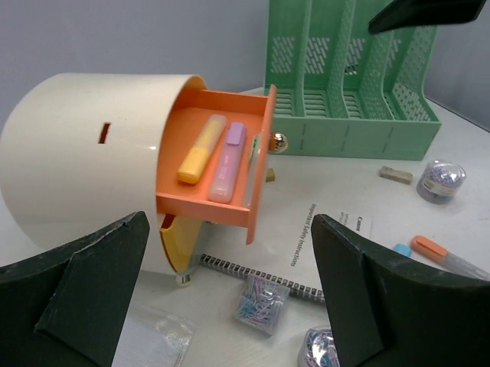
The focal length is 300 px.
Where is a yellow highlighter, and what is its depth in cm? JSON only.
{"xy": [200, 149], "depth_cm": 32.7}
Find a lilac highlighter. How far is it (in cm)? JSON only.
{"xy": [228, 160], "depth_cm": 31.8}
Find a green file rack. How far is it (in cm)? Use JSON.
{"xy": [352, 138], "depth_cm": 56.9}
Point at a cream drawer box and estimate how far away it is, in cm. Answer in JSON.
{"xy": [76, 153], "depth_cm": 27.2}
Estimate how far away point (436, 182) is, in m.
0.498
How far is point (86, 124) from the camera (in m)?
0.279
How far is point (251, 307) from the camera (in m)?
0.359
